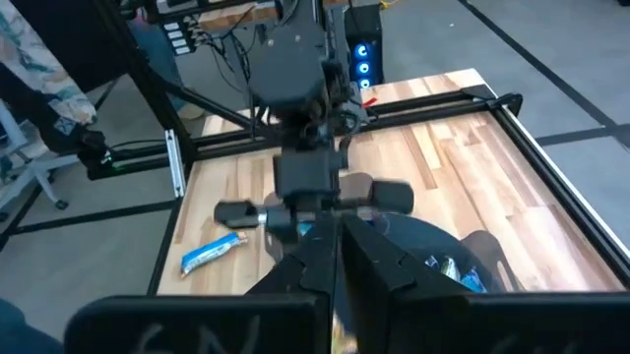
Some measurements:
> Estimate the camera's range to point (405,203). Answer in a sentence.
Seen from the camera, point (405,203) lies at a depth of 0.285 m.
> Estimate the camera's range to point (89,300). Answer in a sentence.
Seen from the camera, point (89,300) lies at a depth of 1.536 m.
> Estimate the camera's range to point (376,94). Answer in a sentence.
Seen from the camera, point (376,94) lies at a depth of 0.858 m.
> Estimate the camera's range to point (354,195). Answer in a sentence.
Seen from the camera, point (354,195) lies at a depth of 0.569 m.
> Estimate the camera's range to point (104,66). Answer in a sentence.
Seen from the camera, point (104,66) lies at a depth of 3.089 m.
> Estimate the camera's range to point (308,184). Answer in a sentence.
Seen from the camera, point (308,184) lies at a depth of 0.278 m.
